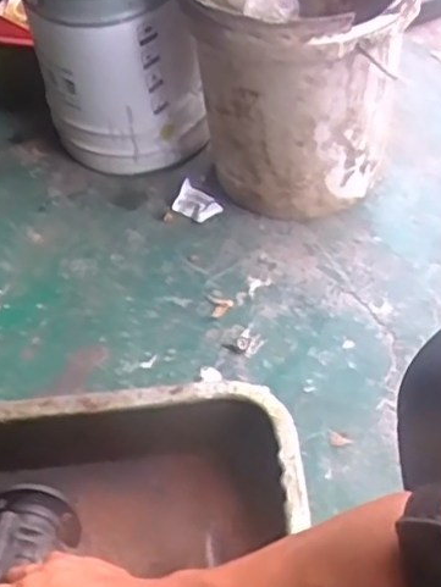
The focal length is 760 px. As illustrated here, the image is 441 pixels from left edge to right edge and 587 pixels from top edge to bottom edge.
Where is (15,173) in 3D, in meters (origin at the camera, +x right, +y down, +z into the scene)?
(-0.306, -0.179, 1.135)

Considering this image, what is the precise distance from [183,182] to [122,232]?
0.112 meters

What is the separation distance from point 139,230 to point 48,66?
0.814 ft

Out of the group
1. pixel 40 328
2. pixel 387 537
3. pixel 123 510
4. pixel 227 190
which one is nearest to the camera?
pixel 387 537

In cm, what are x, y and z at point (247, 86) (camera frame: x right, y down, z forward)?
(3.2, -24.4, 88.5)

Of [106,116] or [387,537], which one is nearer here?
[387,537]

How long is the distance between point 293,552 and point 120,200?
2.609 feet

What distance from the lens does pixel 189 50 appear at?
38.99 inches

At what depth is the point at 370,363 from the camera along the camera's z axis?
90.2 centimetres

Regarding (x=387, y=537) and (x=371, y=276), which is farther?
(x=371, y=276)

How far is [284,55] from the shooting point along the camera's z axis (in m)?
0.820

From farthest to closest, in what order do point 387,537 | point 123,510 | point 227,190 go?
point 227,190 > point 123,510 > point 387,537

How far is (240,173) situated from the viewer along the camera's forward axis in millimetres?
1028

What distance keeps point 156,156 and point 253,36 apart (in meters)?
0.327

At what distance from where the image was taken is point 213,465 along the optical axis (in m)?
0.801

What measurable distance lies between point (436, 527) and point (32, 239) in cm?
83.6

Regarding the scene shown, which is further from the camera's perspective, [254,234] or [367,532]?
[254,234]

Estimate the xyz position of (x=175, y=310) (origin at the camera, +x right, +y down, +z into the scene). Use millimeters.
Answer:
(-58, 22, 968)

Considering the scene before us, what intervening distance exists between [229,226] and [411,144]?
31.7 cm

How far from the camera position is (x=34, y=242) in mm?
1043

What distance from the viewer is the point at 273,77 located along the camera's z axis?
33.53 inches

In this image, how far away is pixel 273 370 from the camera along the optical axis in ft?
2.974

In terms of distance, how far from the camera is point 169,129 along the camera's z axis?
107.5cm
